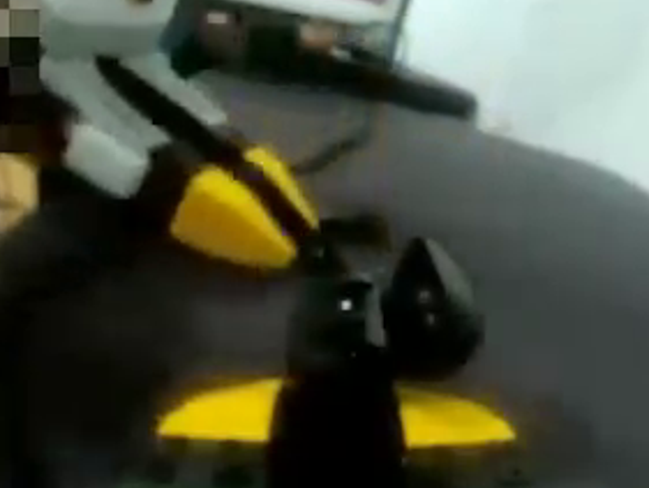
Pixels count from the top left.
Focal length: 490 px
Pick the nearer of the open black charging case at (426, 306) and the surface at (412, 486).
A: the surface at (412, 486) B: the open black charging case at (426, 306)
A
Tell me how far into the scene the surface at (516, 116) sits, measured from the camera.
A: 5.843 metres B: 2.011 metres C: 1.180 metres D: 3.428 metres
C
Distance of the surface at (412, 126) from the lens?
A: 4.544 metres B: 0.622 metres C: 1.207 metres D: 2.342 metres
B
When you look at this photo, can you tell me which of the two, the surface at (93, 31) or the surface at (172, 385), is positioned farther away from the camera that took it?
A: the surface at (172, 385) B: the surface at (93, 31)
B
